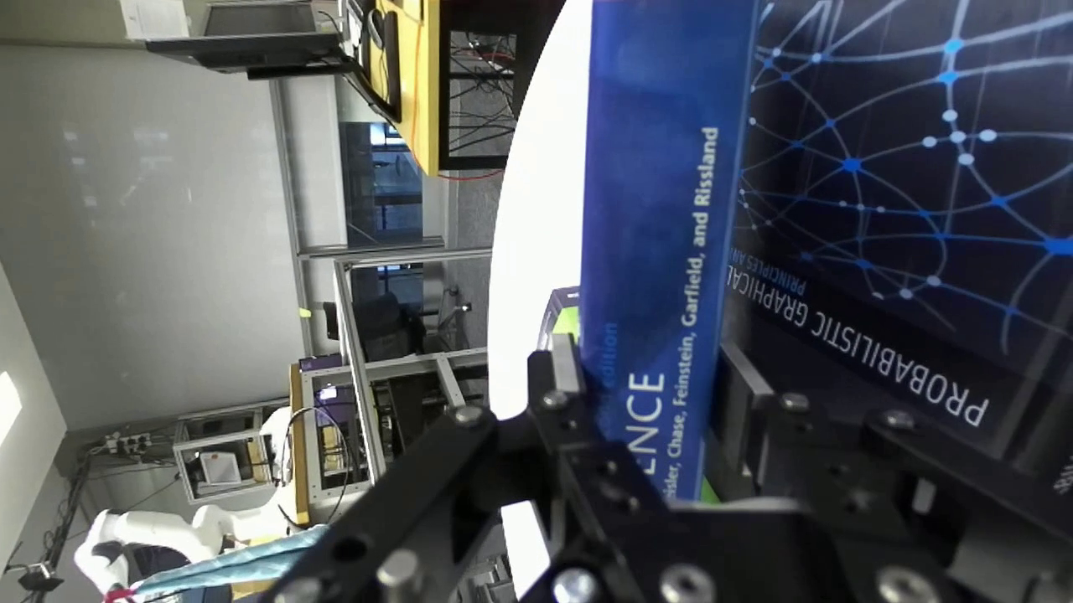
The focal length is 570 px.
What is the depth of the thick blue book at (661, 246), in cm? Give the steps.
Actual size: about 3.4 cm
Endpoints: (581, 243), (729, 250)
Size in the image = sqrt((729 - 581)^2 + (250 - 243)^2) = 148 px
Distance from the camera = focal length * actual size / size in the image = 570 * 3.4 / 148 = 13.1 cm
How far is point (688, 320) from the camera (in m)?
0.138
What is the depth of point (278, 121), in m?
3.632
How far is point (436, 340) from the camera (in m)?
3.824
